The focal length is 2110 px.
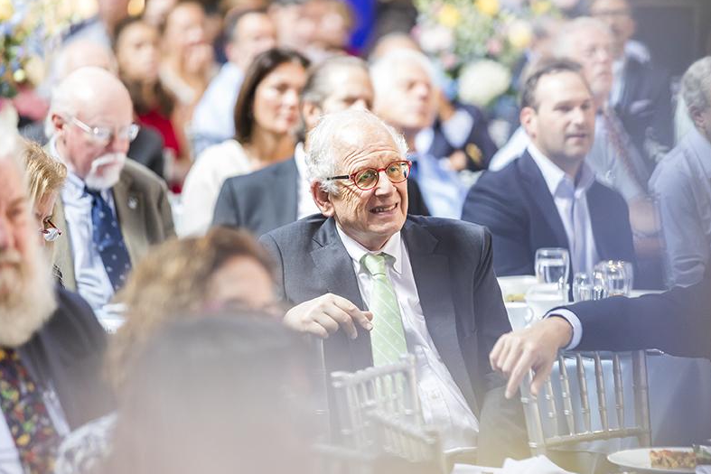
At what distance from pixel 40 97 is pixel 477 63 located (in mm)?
2829

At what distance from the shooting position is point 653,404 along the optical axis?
16.1 feet

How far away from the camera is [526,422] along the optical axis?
14.4 ft

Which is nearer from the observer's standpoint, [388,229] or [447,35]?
[388,229]

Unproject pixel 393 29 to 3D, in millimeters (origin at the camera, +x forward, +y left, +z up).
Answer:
(16170, -291, 1591)

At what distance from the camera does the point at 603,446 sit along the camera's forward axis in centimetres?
462

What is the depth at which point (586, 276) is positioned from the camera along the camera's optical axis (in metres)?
6.77

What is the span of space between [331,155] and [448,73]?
8838 millimetres

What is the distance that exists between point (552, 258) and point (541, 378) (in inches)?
119

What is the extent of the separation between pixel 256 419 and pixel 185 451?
0.13 m

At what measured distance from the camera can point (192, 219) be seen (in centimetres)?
993

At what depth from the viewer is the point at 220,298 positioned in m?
3.33

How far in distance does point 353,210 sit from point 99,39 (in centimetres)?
907

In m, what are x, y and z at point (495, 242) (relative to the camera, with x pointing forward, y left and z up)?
(8.01, -0.53, -0.02)

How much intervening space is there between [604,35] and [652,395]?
20.5ft

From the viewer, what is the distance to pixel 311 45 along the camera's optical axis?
50.9 feet

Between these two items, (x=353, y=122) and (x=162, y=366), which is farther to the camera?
(x=353, y=122)

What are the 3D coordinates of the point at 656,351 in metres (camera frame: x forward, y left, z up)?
(4.93, -0.70, -0.27)

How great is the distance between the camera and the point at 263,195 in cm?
845

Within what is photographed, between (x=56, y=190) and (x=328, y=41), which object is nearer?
(x=56, y=190)

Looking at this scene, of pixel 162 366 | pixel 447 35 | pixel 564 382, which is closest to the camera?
pixel 162 366

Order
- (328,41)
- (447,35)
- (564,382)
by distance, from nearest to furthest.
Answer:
(564,382) < (447,35) < (328,41)

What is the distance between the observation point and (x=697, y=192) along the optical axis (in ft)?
22.5
